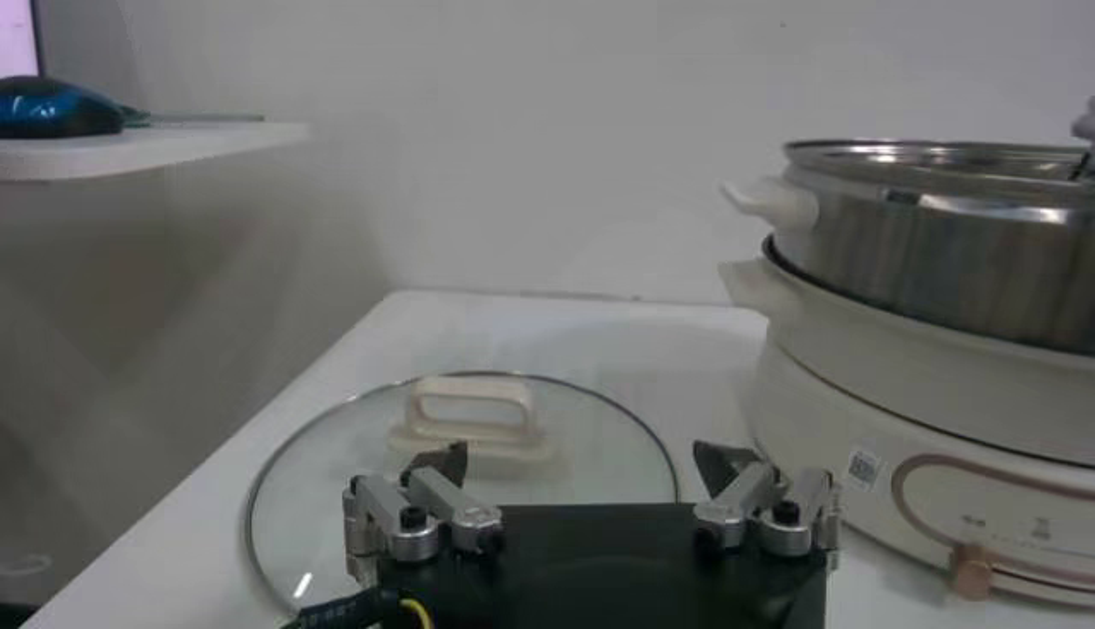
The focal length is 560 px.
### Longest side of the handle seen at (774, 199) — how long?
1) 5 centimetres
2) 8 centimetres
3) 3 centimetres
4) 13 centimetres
1)

